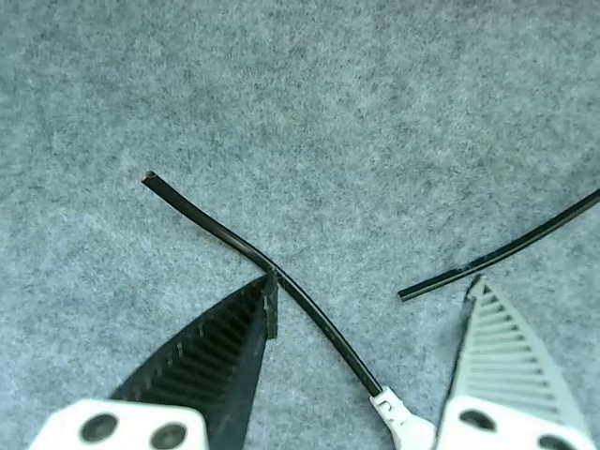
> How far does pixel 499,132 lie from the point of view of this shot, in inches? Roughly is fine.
approximately 7 inches
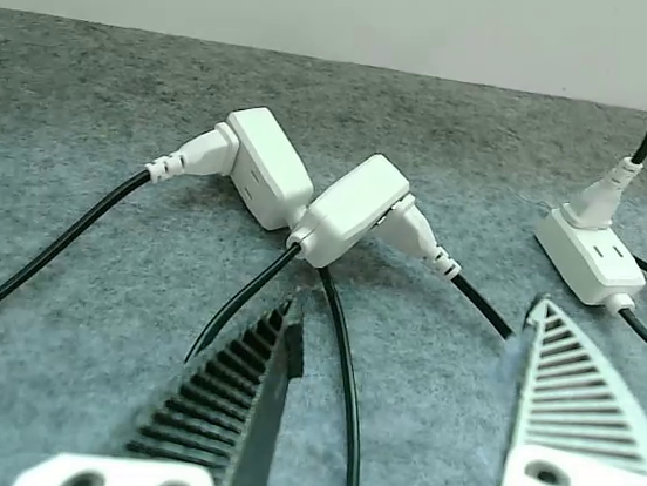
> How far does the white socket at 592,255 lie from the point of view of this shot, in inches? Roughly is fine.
approximately 10 inches
